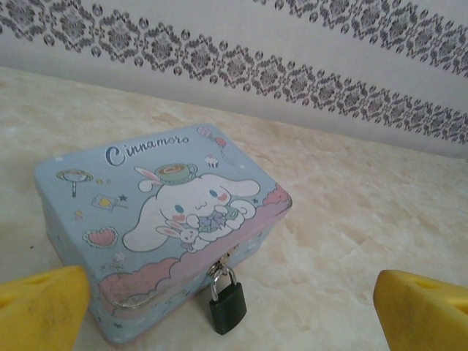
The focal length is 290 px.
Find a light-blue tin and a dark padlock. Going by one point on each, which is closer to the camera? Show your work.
Light-blue tin: at (145, 211), depth ≈ 20.3 cm
Dark padlock: at (228, 307), depth ≈ 22.5 cm
Compare the depths: 20.3 < 22.5
Closer: light-blue tin
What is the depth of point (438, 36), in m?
0.488
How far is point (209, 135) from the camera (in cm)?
29.2
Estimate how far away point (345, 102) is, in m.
0.549
